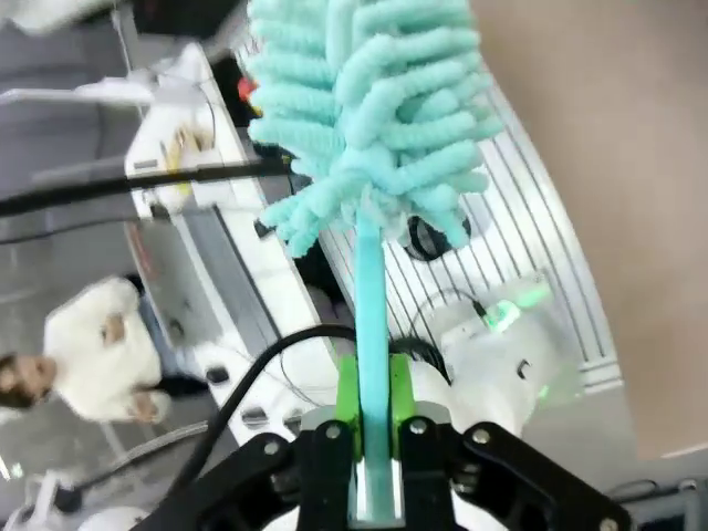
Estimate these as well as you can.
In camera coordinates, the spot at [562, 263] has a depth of five hundred fifty-seven millimetres.
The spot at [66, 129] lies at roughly two thousand five hundred seventy-five millimetres from the camera.
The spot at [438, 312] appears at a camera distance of seven hundred ten millimetres.
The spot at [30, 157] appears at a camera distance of two thousand two hundred seventy-six millimetres.
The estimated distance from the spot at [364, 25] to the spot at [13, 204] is three hundred forty-eight millimetres.
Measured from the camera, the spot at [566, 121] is three hundred eighty-nine millimetres away.
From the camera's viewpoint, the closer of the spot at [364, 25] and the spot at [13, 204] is the spot at [364, 25].
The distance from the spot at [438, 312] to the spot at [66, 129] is three thousand four hundred thirty-one millimetres.
